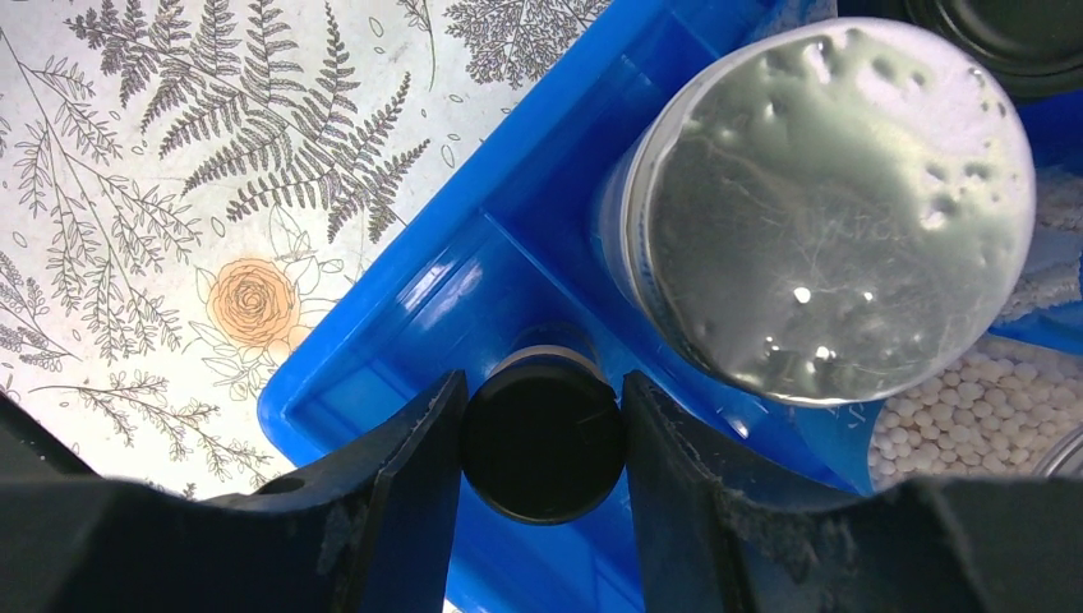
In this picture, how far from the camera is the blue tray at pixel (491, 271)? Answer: Close to 23.3cm.
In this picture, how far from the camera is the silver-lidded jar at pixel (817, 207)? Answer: Close to 7.8cm.
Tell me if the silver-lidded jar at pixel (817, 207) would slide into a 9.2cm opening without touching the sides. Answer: yes
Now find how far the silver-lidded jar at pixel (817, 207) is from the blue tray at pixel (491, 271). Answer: About 16.7cm.
